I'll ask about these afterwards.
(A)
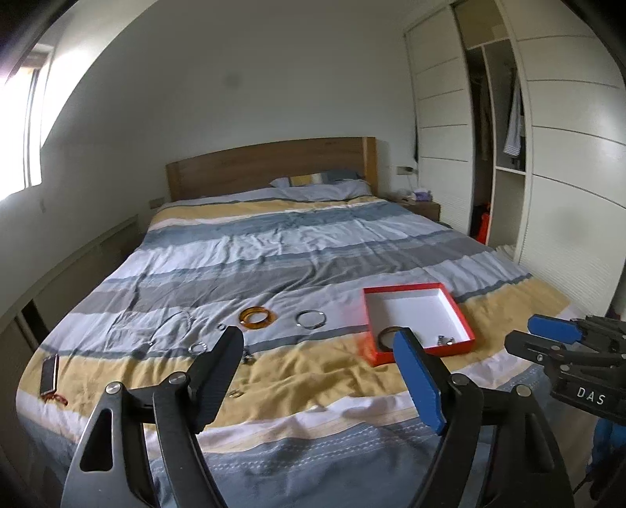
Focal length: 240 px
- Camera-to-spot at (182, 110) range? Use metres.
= 1.53
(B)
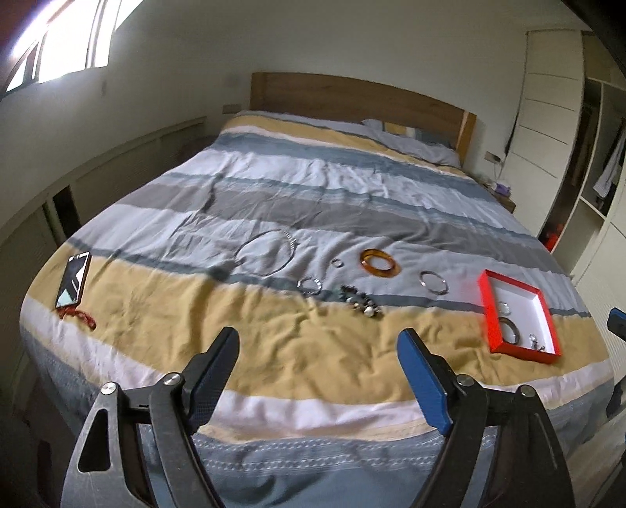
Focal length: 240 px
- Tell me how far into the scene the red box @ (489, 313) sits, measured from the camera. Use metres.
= 0.38
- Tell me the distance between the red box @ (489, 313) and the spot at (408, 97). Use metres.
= 1.80
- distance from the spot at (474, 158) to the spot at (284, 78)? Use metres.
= 1.76
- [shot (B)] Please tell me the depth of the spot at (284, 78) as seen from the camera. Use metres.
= 1.45
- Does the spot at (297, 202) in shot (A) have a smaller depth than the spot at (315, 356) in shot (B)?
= No
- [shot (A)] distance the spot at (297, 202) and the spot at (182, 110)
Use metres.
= 1.40
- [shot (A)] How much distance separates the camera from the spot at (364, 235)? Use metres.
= 1.00
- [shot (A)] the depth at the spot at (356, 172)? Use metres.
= 1.98
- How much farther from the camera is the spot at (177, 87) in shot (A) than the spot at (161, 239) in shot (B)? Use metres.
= 0.99
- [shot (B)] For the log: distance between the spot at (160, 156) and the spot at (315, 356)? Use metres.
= 1.74
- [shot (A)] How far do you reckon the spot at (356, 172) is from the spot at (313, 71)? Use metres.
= 1.05
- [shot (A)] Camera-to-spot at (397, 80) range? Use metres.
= 1.73
